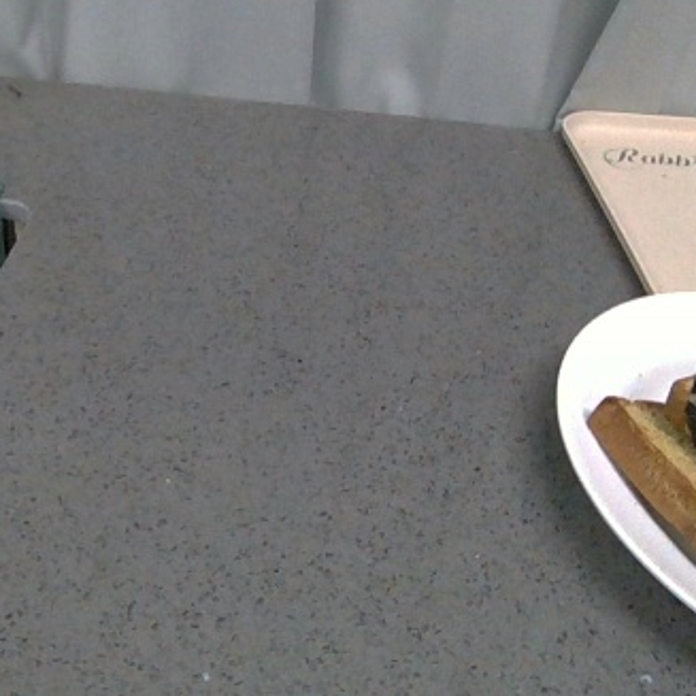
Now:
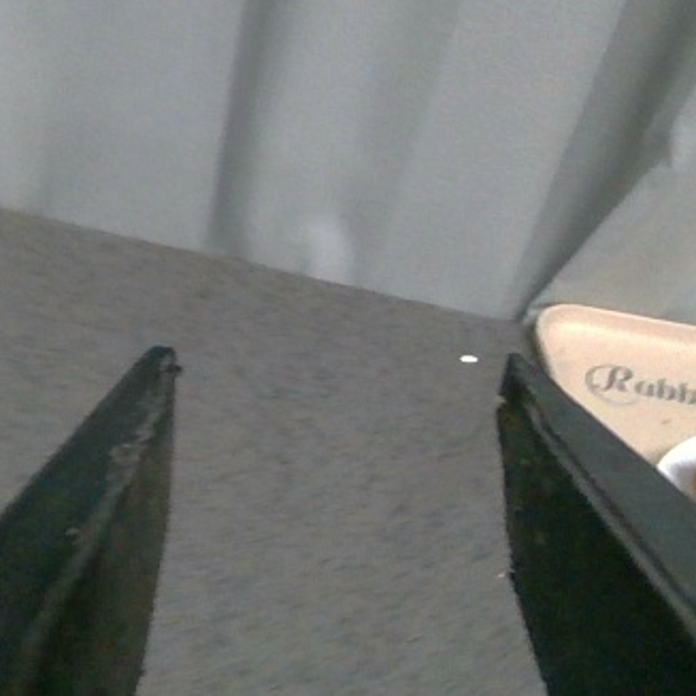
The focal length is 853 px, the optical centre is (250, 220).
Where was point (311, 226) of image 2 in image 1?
[385, 73]
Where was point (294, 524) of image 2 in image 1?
[401, 241]
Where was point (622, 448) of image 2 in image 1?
on the gripper
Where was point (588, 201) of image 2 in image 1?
[588, 24]
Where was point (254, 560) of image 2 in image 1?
[378, 259]
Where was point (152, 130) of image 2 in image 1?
[262, 15]
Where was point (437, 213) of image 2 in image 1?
[476, 49]
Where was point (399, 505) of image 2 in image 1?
[471, 228]
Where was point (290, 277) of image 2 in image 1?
[373, 116]
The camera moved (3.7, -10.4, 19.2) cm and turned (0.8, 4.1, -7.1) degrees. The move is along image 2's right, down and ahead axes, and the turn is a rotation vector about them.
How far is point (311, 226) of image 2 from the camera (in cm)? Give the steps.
Same point in image 1: (385, 73)
Lens distortion: small
With the camera's turn undone = (385, 73) rotated by (-0.8, -4.1, 7.1) degrees = (339, 100)
Disparity in y = 100 - 226 = -126 px
Pixels from centre = 100 - 220 = -120 px
Depth = (focal length * move down - pixels from centre * move ahead) / disparity = (853 * (-10.4) - (-120) * 19.2) / (-126) = (-8871.2 - (-2304)) / (-126) = -6567.2 / (-126) = 52.1 cm
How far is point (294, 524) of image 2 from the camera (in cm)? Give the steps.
Same point in image 1: (401, 241)
Lens distortion: small
With the camera's turn undone = (401, 241) rotated by (-0.8, -4.1, 7.1) degrees = (335, 267)
Disparity in y = 267 - 524 = -257 px
Pixels from centre = 267 - 220 = 47 px
Depth = (focal length * move down - pixels from centre * move ahead) / disparity = (853 * (-10.4) - 47 * 19.2) / (-257) = (-8871.2 - 902.4) / (-257) = -9773.6 / (-257) = 38.0 cm
